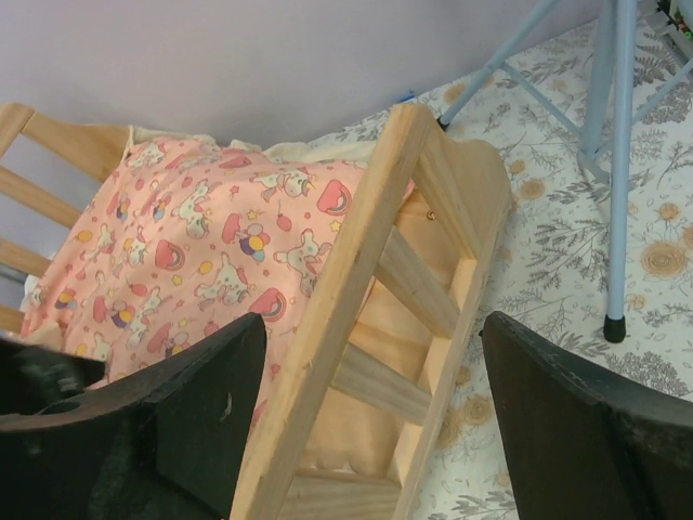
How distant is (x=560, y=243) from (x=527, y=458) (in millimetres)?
446

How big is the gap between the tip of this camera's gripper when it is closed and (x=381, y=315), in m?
0.30

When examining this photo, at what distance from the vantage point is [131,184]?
600 mm

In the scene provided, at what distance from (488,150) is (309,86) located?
0.37m

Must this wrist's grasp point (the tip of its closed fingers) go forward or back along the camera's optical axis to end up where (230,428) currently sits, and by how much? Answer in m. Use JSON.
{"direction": "back", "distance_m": 0.033}

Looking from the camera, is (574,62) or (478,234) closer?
(478,234)

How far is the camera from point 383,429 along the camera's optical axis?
0.40 metres

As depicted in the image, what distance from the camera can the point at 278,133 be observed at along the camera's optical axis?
2.447ft

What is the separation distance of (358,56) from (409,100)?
102 millimetres

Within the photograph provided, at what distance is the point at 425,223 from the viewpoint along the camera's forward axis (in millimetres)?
453

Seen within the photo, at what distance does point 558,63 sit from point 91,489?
69.4 centimetres

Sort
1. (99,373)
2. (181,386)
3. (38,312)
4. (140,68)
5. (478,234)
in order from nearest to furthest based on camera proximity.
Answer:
(181,386) → (99,373) → (478,234) → (38,312) → (140,68)

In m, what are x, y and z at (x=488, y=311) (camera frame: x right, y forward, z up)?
(0.156, 0.502, -0.056)

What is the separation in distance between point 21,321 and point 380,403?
50.7 centimetres

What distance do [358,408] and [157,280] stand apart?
23.6 centimetres

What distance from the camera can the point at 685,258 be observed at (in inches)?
17.16

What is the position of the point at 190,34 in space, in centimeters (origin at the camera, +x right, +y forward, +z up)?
(-19.3, 59.3, 28.0)

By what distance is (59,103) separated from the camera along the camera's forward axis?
2.159 ft

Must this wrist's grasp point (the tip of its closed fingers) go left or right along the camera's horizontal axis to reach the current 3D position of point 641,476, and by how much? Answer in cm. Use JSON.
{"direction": "right", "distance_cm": 3.0}

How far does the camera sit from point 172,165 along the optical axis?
0.57 m

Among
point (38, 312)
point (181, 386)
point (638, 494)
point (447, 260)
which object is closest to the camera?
point (638, 494)

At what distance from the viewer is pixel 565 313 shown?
0.47 meters

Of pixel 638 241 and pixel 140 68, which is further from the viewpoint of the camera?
pixel 140 68

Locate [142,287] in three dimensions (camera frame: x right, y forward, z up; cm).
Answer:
(-20.5, 48.5, -2.8)

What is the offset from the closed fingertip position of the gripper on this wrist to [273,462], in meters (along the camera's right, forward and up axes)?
(-0.042, 0.067, -0.073)

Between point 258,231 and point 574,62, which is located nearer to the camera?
point 258,231

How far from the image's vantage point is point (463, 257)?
1.326ft
